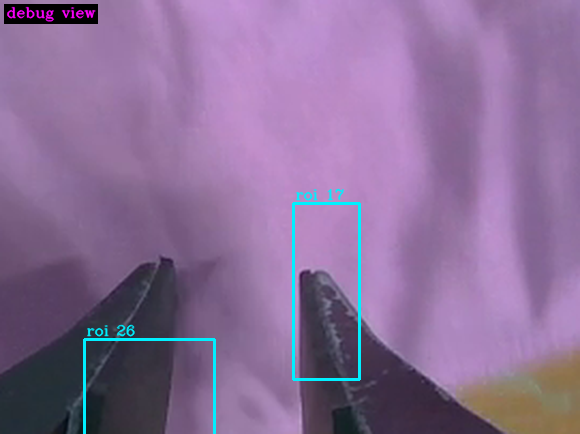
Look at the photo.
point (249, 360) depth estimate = 18.4 centimeters
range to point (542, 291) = 20.7 centimeters
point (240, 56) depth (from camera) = 16.4 centimeters
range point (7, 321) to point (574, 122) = 13.4 centimeters
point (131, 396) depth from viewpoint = 10.7 centimeters
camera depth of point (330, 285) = 13.7 centimeters
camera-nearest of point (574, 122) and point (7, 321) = point (7, 321)
